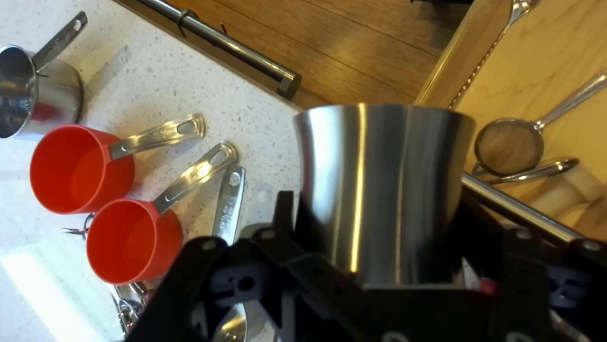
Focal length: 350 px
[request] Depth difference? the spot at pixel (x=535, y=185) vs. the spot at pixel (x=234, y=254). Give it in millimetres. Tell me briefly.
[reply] It's 318 mm farther away.
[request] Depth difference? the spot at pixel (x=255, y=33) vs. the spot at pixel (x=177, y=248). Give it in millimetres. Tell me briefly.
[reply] It's 1018 mm farther away.
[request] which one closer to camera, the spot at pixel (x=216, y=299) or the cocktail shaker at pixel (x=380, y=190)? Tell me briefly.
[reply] Going with the spot at pixel (x=216, y=299).
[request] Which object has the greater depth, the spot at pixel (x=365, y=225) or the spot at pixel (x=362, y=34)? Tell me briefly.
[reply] The spot at pixel (x=362, y=34), it's more distant.
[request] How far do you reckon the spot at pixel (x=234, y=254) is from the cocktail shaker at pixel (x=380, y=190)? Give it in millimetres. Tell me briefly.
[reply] Roughly 53 mm.
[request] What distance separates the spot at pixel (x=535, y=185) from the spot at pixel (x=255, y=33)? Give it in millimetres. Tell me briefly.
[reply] approx 1109 mm
